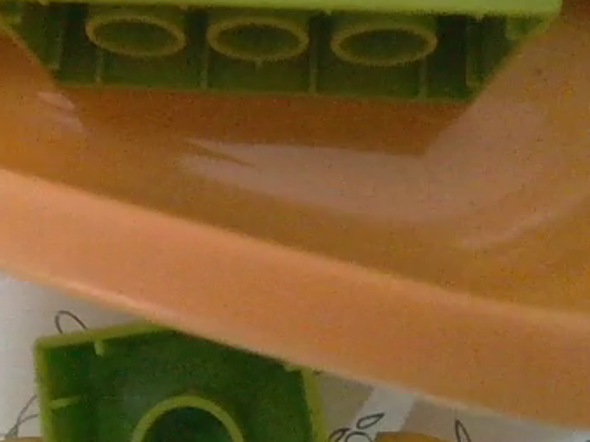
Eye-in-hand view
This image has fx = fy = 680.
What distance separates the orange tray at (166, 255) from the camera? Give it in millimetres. 37mm
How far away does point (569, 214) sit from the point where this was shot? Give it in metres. 0.10m
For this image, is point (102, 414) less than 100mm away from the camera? yep
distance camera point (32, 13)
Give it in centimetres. 8cm
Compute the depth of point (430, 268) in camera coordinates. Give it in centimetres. 10cm
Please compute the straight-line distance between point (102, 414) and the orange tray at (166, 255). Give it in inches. 2in
